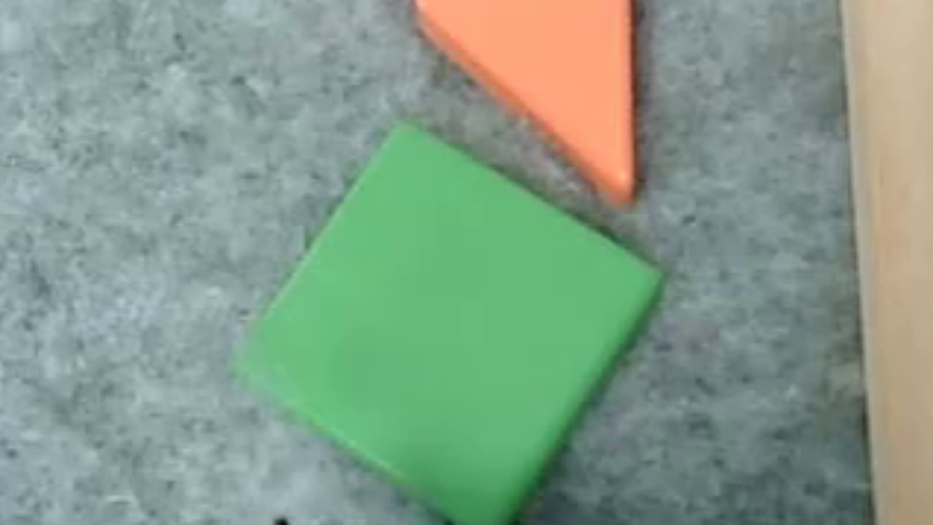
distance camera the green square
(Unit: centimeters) It's about 14.7 centimetres away.
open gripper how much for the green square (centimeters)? 3.5 centimetres or so.
